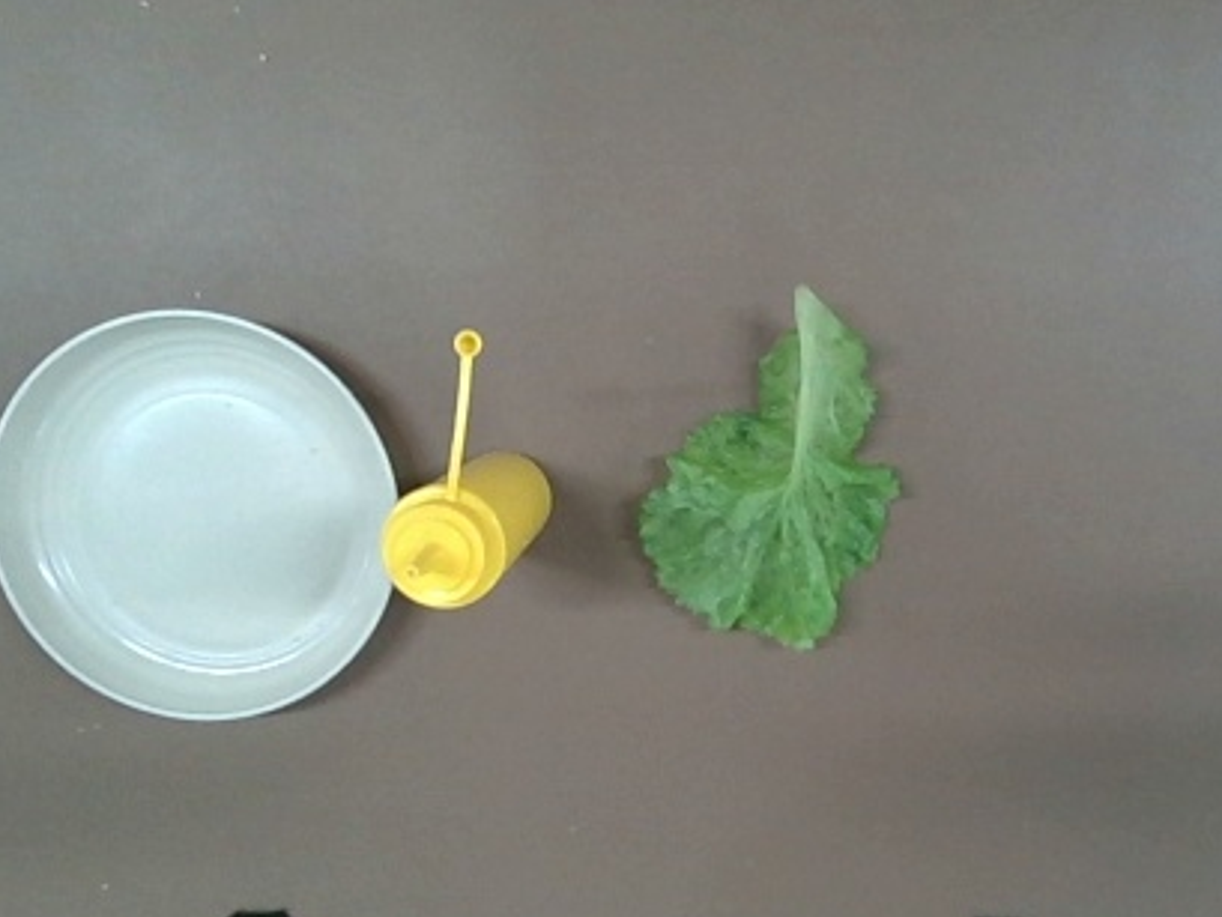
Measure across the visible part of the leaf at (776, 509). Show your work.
True size ~ 13.9 cm
Edges: (697, 614), (871, 385)
Size in the image = sqrt((871 - 697)**2 + (614 - 385)**2) = 288 px
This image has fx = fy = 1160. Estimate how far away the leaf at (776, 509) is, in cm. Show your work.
Distance from the camera = focal length * true size / size in the image = 1160 * 13.9 / 288 = 56.0 cm
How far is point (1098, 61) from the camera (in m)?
0.544
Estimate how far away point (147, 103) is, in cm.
54.0
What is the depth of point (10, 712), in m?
0.586
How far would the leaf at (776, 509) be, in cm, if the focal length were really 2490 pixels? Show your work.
Distance from the camera = focal length * true size / size in the image = 2490 * 13.9 / 288 = 120.2 cm
